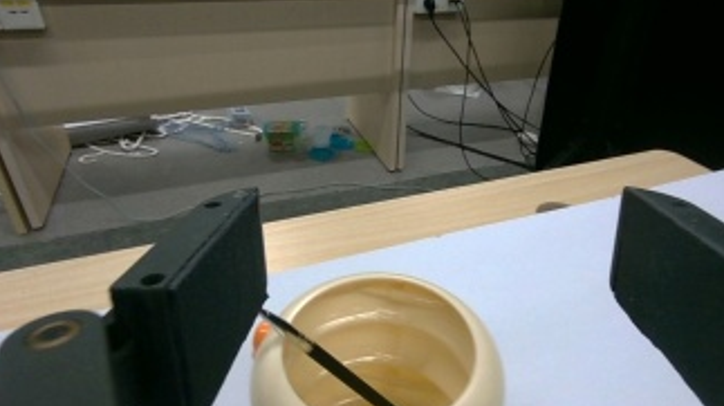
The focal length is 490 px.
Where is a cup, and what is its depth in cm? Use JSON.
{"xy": [395, 328], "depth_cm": 24.2}
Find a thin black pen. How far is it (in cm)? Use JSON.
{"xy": [323, 357], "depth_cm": 21.1}
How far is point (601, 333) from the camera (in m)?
0.334
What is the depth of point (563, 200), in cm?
52.0
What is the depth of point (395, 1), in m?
1.548
